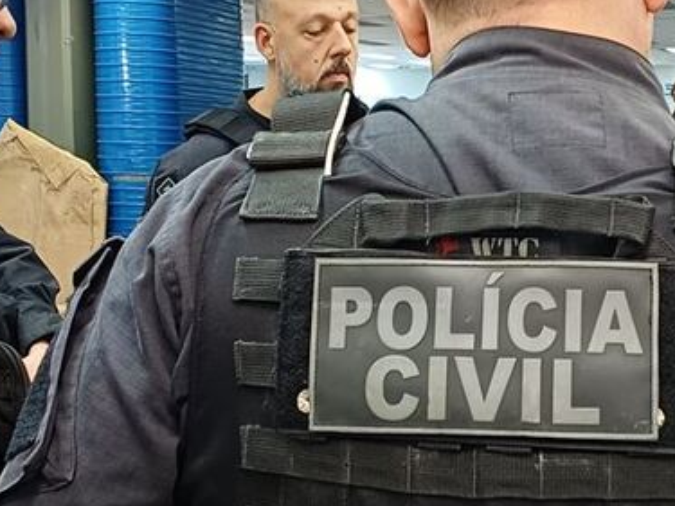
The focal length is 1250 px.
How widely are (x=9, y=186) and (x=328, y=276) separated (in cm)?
554

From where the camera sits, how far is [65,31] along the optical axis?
679cm

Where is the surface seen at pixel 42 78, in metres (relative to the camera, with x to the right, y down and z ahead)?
(-1.58, -0.94, 6.82)

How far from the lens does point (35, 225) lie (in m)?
6.19

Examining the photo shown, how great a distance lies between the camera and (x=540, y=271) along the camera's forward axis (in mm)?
882

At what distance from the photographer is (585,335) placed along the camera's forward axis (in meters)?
0.87

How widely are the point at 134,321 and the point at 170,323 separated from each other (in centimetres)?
3

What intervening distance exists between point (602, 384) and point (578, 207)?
0.12 m

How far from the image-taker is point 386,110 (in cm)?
101

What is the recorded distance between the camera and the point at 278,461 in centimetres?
94

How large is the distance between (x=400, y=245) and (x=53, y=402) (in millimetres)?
315

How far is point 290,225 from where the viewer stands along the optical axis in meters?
0.96

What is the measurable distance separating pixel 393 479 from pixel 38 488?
296mm

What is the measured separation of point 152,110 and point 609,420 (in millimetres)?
6044

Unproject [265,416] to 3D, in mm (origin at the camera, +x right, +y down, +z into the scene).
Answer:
(-53, 123, 948)

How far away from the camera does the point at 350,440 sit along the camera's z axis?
91 centimetres

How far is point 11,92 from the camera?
22.4 ft

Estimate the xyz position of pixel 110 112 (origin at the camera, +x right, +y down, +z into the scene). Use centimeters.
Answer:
(-121, -75, 677)
